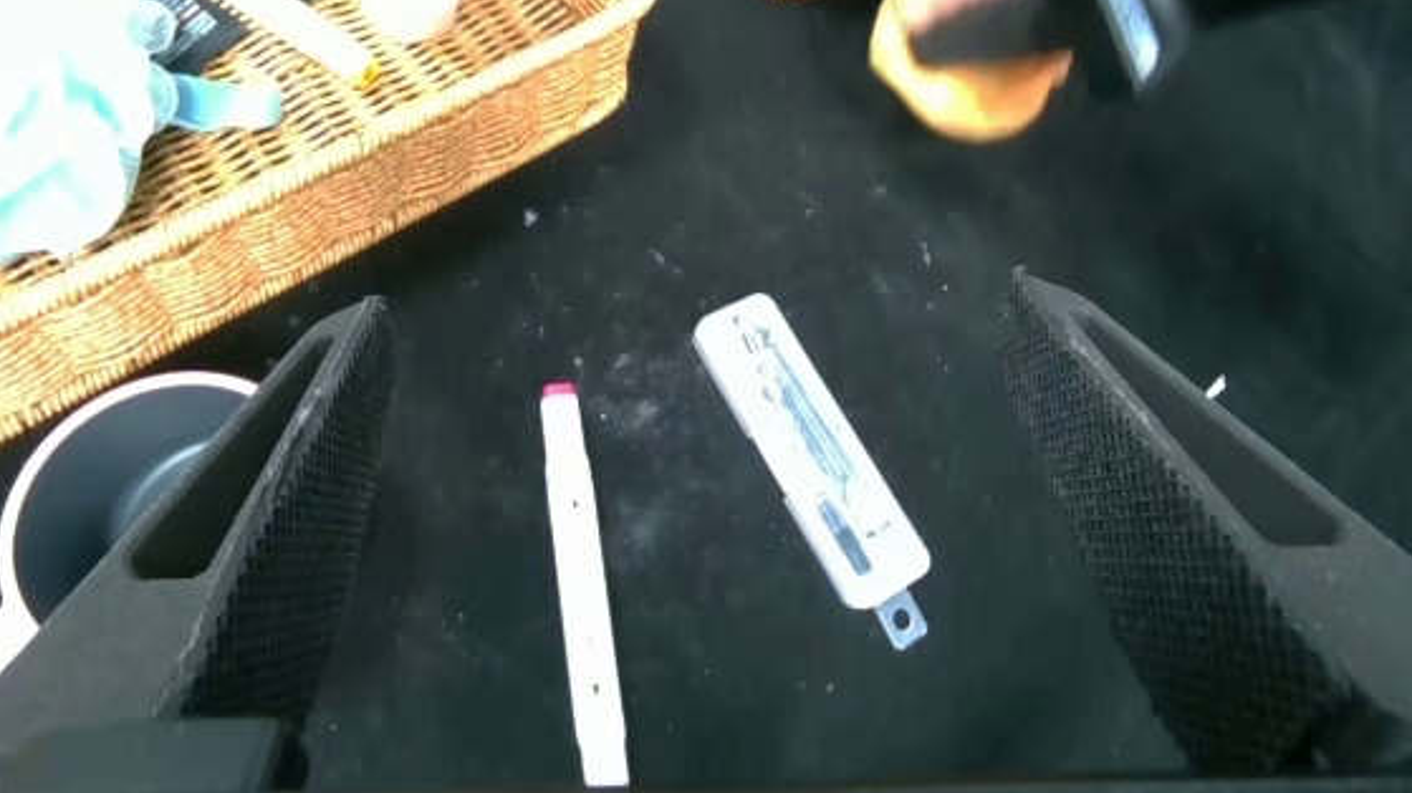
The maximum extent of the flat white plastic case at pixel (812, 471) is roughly one hundred forty-five millimetres.
